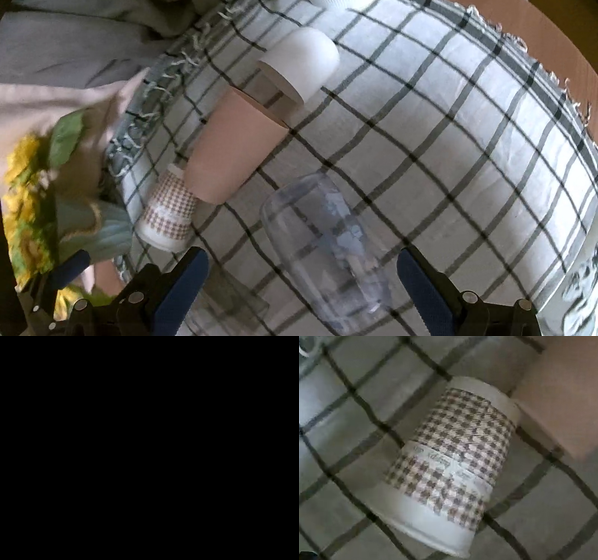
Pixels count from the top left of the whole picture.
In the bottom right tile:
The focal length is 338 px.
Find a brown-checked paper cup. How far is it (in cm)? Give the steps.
Pixel: (450, 465)
Endpoints: (410, 536), (490, 386)
Size in the image = √((490 − 410)² + (536 − 386)²) = 170 px
True size ≈ 9.6 cm
Depth = focal length × true size ÷ size in the image = 338 × 9.6 ÷ 170 = 19.1 cm
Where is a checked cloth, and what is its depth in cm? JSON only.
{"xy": [379, 351], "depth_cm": 26.7}
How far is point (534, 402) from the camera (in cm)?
17.6
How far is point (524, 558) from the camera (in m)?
0.220
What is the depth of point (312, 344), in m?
0.281
